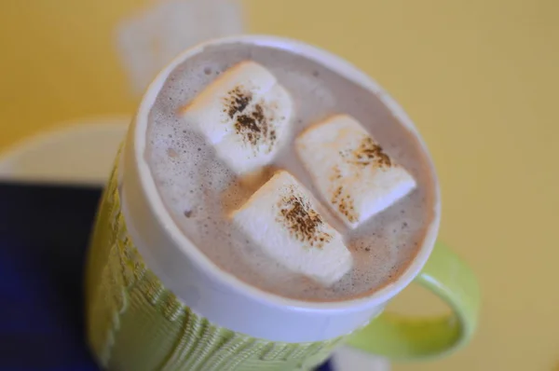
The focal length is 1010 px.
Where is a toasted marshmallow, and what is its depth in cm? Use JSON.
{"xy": [351, 169], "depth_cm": 26.8}
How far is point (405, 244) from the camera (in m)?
0.260
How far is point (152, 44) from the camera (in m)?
0.409
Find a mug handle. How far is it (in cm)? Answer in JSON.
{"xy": [428, 329], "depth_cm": 31.5}
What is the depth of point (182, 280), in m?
0.239
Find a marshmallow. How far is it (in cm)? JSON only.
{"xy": [293, 230], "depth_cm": 24.8}
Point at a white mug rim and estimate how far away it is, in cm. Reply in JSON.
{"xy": [207, 261], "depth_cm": 23.4}
